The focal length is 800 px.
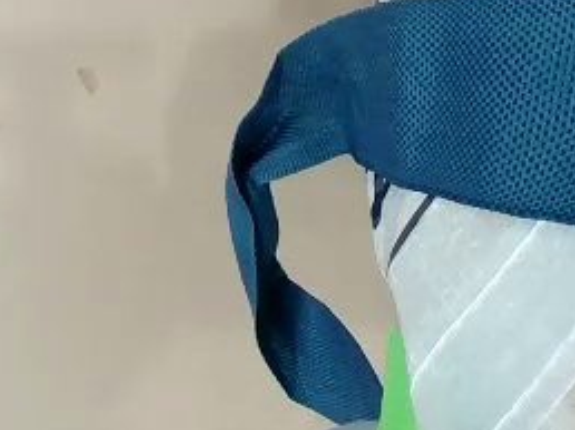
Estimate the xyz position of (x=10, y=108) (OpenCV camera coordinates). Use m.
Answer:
(-0.136, -0.049, 0.374)

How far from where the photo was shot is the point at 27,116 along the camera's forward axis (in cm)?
37.5

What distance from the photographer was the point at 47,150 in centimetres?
37.8

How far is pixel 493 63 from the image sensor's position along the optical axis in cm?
11.9

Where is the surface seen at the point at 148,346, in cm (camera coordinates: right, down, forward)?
(-7.1, 6.5, 39.5)

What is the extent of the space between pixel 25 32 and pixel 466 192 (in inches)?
11.85

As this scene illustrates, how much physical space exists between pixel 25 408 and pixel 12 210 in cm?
10.2

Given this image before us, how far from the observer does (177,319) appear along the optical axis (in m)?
0.393

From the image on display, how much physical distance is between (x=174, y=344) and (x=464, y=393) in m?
0.296

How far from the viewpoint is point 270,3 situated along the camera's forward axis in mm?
371

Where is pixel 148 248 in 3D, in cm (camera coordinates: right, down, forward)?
(-6.8, 1.6, 38.7)

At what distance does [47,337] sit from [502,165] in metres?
0.322

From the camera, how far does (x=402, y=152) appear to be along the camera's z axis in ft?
0.459

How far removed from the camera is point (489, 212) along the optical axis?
12.2cm

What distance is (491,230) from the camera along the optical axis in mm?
120

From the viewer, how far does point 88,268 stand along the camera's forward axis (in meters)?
0.388

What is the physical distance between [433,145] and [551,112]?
2.5 centimetres
